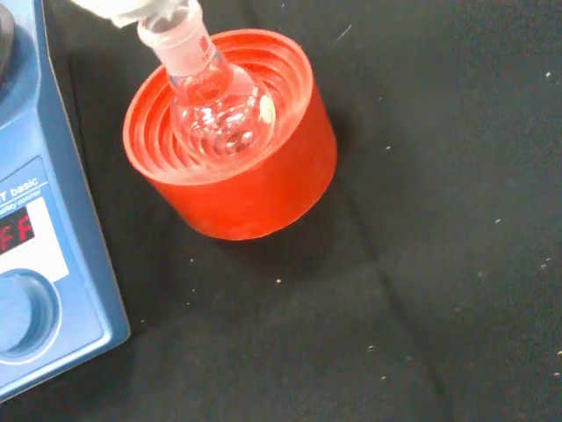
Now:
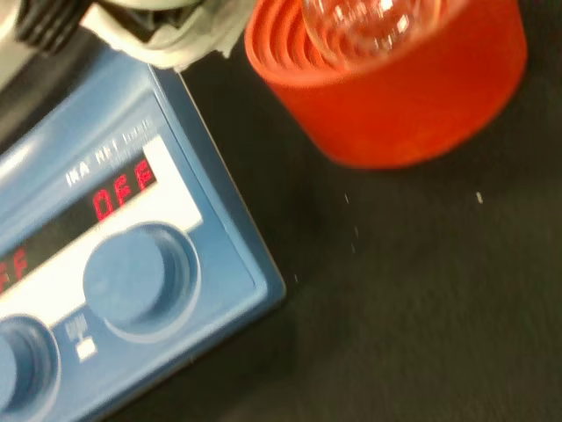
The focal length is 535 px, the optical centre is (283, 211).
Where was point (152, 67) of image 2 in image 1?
[45, 136]
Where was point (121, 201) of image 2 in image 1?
[4, 247]
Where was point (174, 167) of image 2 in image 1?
[50, 226]
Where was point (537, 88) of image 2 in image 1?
[337, 202]
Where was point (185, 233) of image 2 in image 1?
[52, 282]
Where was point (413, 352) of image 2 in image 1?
[211, 393]
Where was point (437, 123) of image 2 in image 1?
[261, 219]
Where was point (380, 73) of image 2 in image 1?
[215, 188]
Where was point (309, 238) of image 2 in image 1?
[158, 289]
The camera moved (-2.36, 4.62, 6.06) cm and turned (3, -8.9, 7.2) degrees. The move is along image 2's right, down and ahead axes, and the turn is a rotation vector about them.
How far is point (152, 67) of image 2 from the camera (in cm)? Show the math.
In image 1: (45, 136)
Lens distortion: small
With the camera's turn undone = (45, 136) rotated by (-3, 8.9, -7.2) degrees = (134, 191)
Shift in y = 191 - 67 = 124 px
Pixels from centre = 191 - 211 = -20 px
Depth = (focal length * move down - pixels from centre * move ahead) / shift = (535 * 4.62 - (-20) * 6.06) / 124 = (2471.7 - (-121.2)) / 124 = 2592.9 / 124 = 20.9 cm
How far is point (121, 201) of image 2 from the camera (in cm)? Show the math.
In image 1: (4, 247)
Lens distortion: small
With the camera's turn undone = (4, 247) rotated by (-3, 8.9, -7.2) degrees = (109, 300)
Shift in y = 300 - 201 = 99 px
Pixels from centre = 300 - 211 = 89 px
Depth = (focal length * move down - pixels from centre * move ahead) / shift = (535 * 4.62 - 89 * 6.06) / 99 = (2471.7 - 539.34) / 99 = 1932.36 / 99 = 19.5 cm
